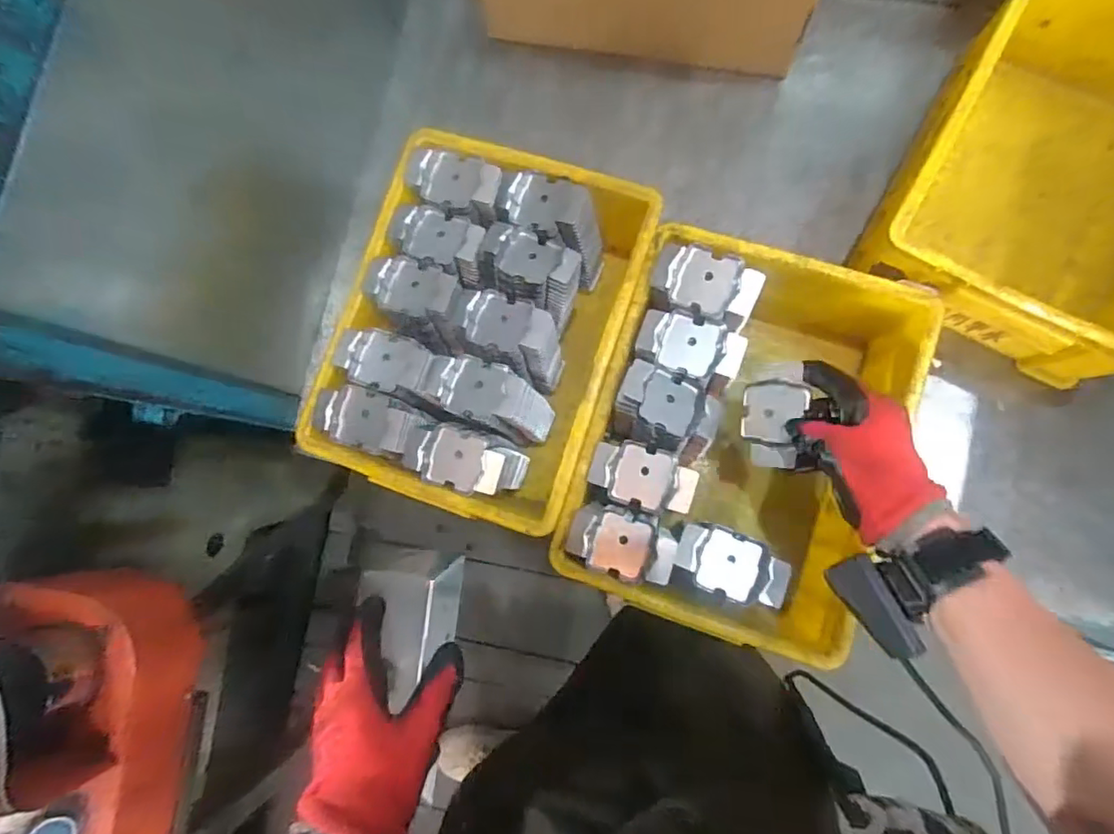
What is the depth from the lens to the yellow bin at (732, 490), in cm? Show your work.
Opposite edges: (796, 253), (688, 626)
Real span across the view ≈ 37.1 cm
Span in the image = √((796 − 688)² + (626 − 253)²) = 388 px
Focal length ≈ 590 px
Depth = focal length × real span ÷ span in the image = 590 × 37.1 ÷ 388 = 56.4 cm
